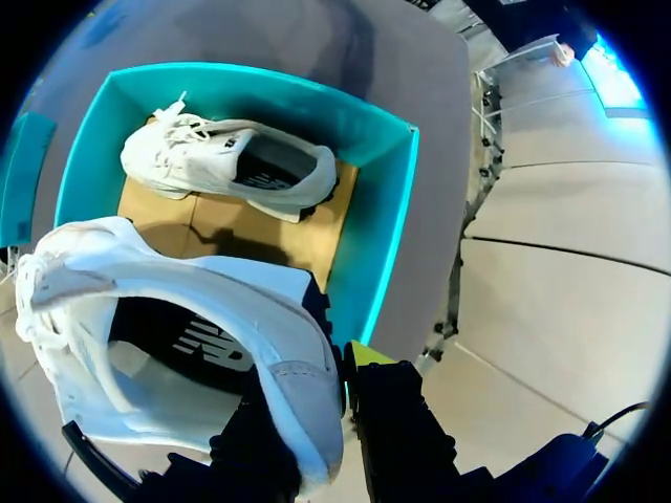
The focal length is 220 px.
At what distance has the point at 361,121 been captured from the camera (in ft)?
0.612

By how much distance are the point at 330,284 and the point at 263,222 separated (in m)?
0.125

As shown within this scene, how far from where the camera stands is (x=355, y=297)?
225 mm

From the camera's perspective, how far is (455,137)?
1.189 ft

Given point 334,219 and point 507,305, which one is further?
point 507,305

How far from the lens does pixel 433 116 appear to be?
13.47 inches

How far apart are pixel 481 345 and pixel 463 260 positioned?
557 mm

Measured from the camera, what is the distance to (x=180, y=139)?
0.542 ft

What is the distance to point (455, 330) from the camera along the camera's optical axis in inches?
52.39

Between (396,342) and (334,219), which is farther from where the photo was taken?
(396,342)

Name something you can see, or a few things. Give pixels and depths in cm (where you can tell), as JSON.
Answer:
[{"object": "held sneaker", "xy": [179, 304]}, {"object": "box", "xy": [380, 253], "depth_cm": 20.1}]

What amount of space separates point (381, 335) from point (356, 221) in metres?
0.212

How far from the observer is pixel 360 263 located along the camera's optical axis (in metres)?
0.234

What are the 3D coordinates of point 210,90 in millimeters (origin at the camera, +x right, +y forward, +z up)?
(-131, 158, 177)

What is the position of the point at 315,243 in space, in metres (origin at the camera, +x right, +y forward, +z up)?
(-0.026, 0.307, 0.018)

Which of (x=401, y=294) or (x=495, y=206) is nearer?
(x=401, y=294)

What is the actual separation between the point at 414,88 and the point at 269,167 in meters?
0.338

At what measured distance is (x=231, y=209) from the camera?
27.0 centimetres
